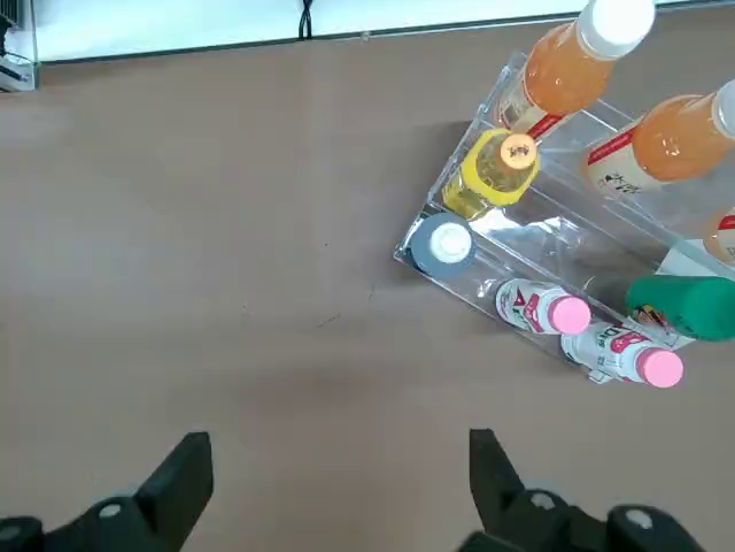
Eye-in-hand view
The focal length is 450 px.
### In this picture, the green bottle is left of the gripper or right? Format: JSON
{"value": "right"}

### How far is the green bottle beyond where the jaws currently end, along the gripper axis in mm? Format: JSON
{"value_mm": 281}

